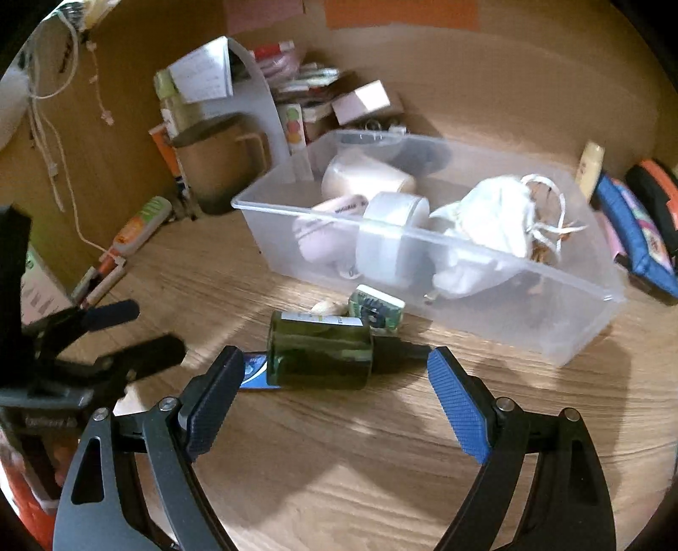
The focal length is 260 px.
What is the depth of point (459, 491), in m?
0.096
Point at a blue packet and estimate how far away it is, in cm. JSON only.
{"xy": [254, 375], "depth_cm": 15.4}
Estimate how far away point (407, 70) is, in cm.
25.6
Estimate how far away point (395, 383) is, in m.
0.148
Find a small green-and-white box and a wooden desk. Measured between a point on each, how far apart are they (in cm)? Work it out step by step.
Small green-and-white box: pixel (377, 312), depth ≈ 16.5 cm
Wooden desk: pixel (339, 445), depth ≈ 12.7 cm
Difference in the image plane ≈ 7.7 cm
Depth difference = 16.5 − 12.7 = 3.8 cm
Distance = √(difference in the image plane² + depth difference²) = √(7.7² + 3.8²) = 8.6 cm
